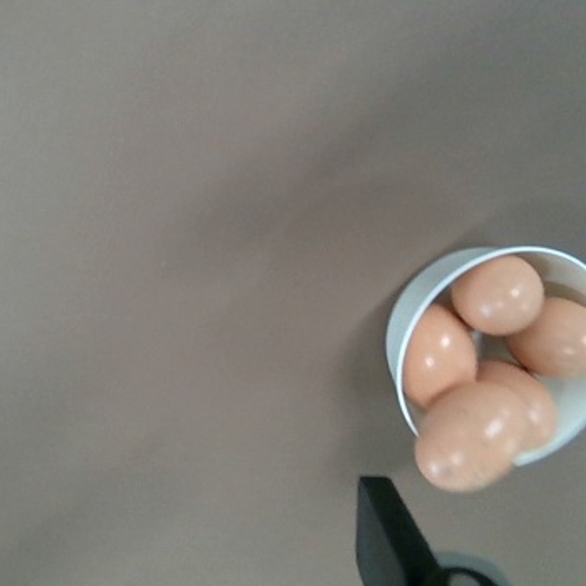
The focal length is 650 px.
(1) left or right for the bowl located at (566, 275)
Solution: Right
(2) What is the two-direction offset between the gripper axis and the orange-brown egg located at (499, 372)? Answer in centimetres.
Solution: Right: 16.1 cm / down: 2.2 cm
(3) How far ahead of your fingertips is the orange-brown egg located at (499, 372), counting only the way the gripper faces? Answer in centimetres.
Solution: 17.1 cm
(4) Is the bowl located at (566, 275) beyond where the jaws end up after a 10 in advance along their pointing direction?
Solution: No
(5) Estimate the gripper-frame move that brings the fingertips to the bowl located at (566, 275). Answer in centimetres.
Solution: Right: 19.2 cm / up: 2.9 cm / forward: 16.9 cm
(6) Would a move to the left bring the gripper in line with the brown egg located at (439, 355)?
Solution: No
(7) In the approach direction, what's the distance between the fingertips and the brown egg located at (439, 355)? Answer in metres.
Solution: 0.156 m
